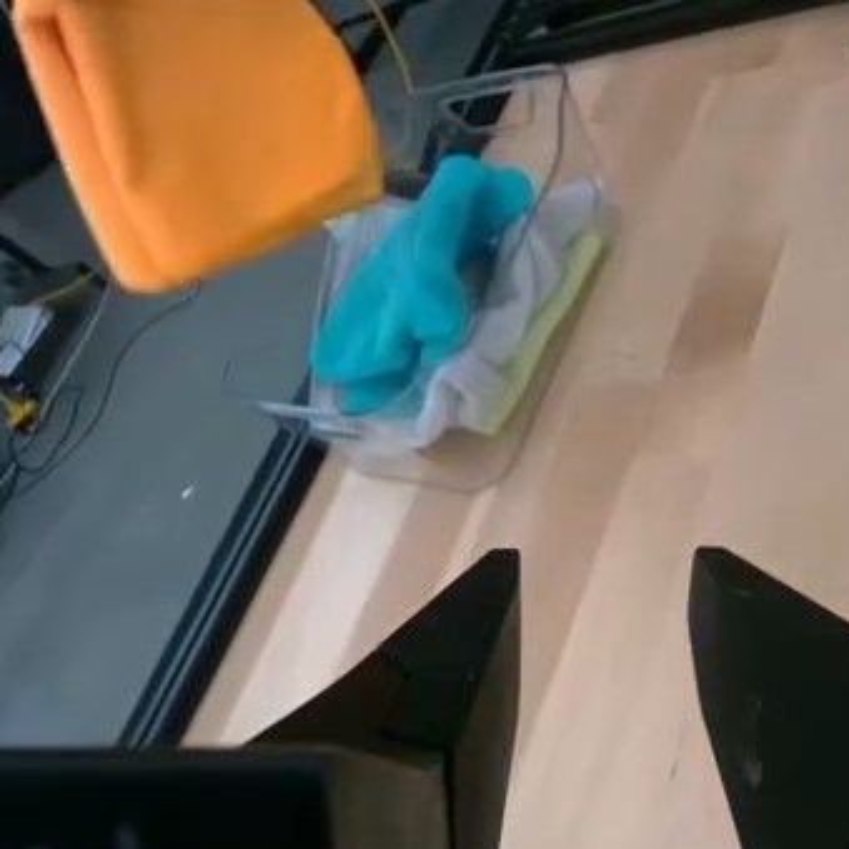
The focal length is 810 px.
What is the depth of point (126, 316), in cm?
299.8
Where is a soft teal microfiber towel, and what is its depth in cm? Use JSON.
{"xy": [396, 326], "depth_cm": 44.5}
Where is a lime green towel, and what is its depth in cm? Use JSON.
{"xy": [589, 241], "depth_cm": 52.7}
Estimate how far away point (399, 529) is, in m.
0.510
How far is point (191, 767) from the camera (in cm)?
3.6
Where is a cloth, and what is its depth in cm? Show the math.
Position in the image: (201, 98)
Endpoints: (63, 157), (342, 47)
Size in pixels = √((342 - 63)² + (157 - 47)²) = 300 px
Actual size ≈ 14.3 cm
Distance from the camera = focal length · actual size / size in pixels = 810 · 14.3 / 300 = 38.6 cm
